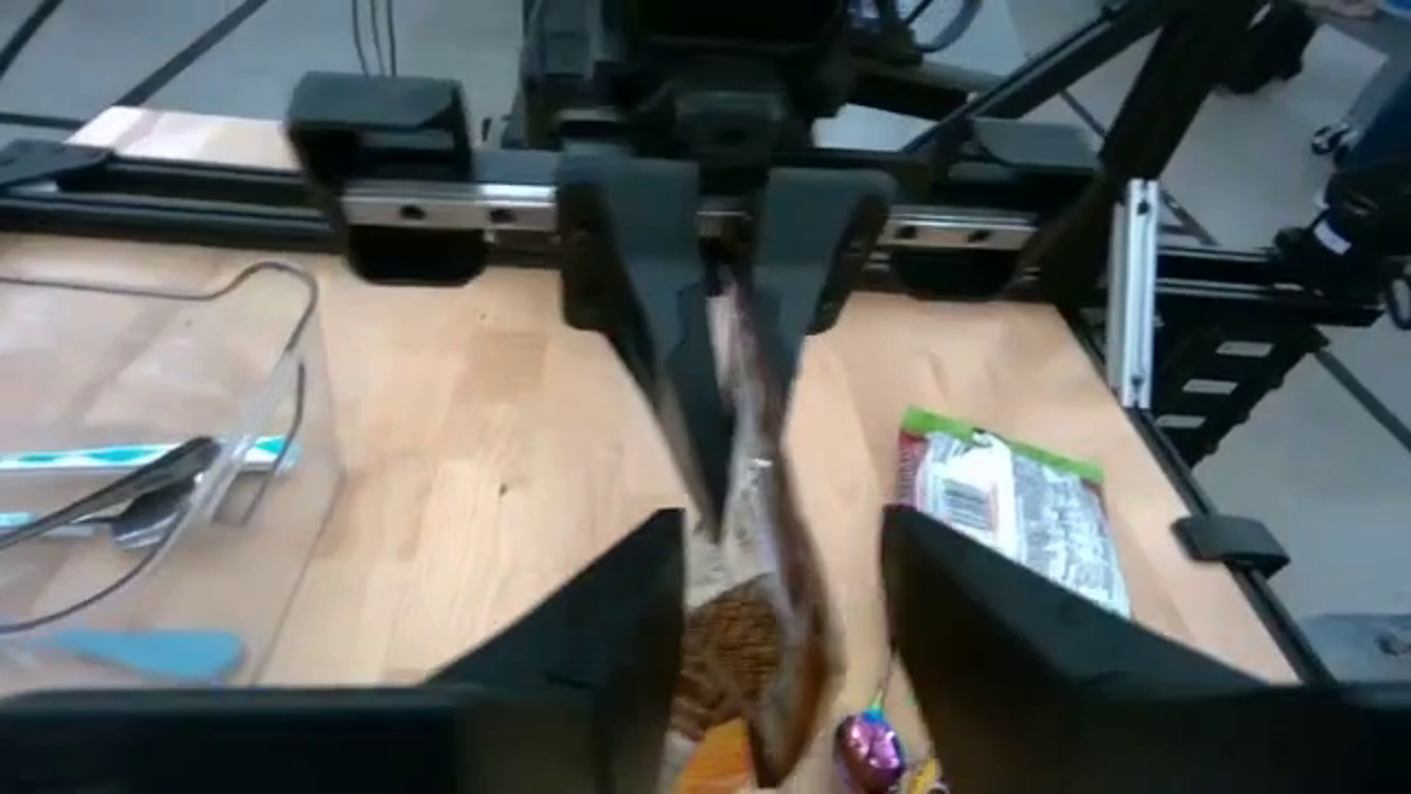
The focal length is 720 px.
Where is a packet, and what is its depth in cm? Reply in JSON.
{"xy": [1010, 495], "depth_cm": 34.9}
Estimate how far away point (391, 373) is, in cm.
40.3
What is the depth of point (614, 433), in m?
0.396
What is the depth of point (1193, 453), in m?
0.653
